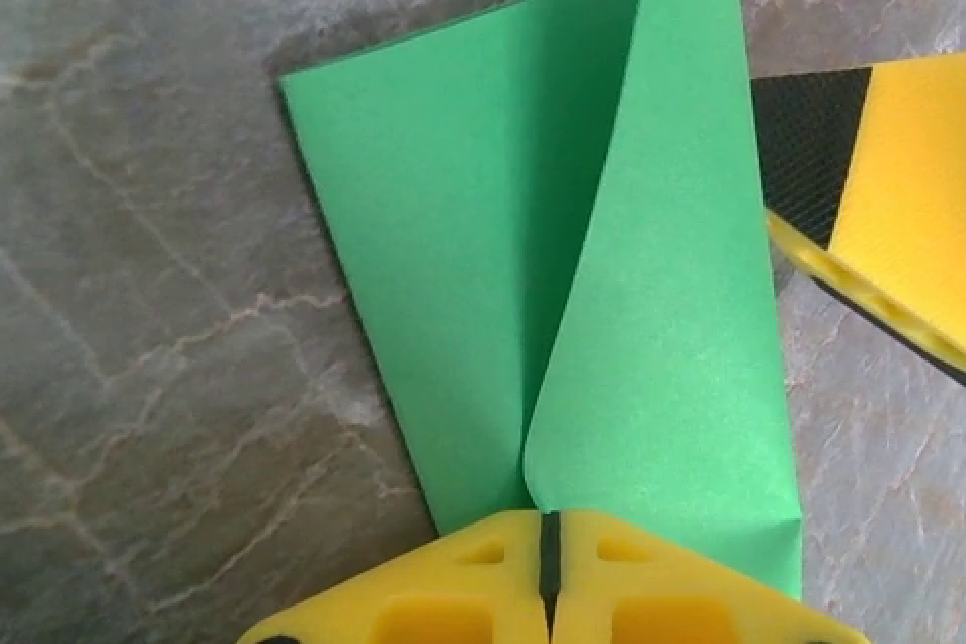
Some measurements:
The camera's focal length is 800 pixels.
Straight-line range from the fingertips to the green sheet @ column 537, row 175: 44 mm.
